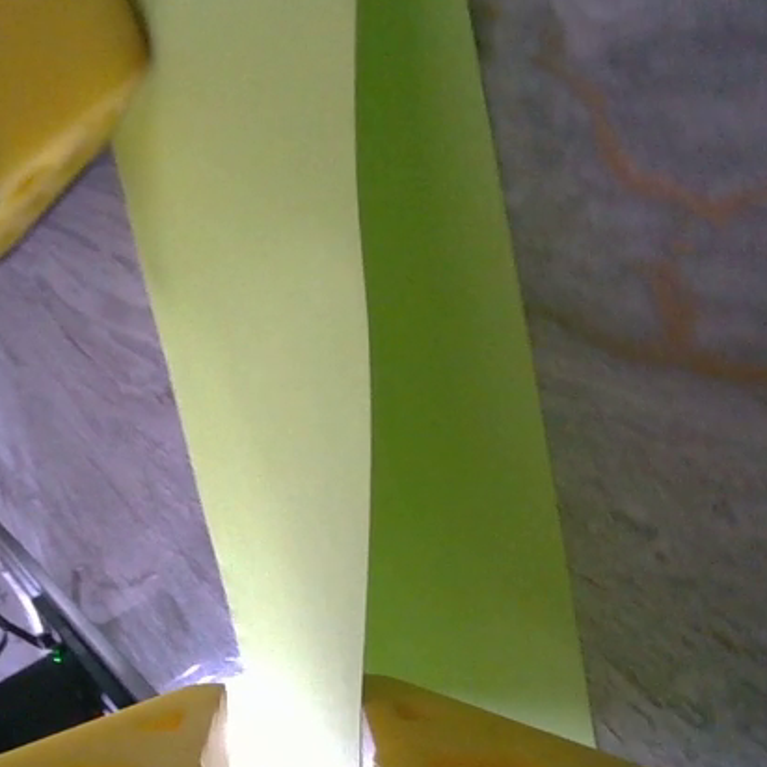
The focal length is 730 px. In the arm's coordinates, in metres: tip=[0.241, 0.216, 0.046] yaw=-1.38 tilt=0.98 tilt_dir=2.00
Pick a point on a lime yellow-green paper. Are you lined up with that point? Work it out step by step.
Lime yellow-green paper: pixel (468, 604)
Going straight down, the gripper lands at: (468, 598)
Gap right in the picture ~ 0.001 m
Gap up in the picture ~ -0.001 m
Picture right, in the arm's axes = (cos(yaw), sin(yaw)) = (cos(-1.38), sin(-1.38)) = (0.190, -0.982)
Picture up, in the arm's axes = (-sin(yaw), cos(yaw)) = (0.982, 0.190)
Move = gap right * picture right + gap up * picture up = 0.001 * (0.190, -0.982) + (-0.001) * (0.982, 0.190) = (-0.001, -0.001) m
Goal = tip + move = (0.241, 0.216) + (-0.001, -0.001) = (0.240, 0.215) m
Distance to move = sqrt((-0.001)**2 + (-0.001)**2) = 0.001 m
Lined up (within 0.02 m)? 0.001 < 0.02, so yes
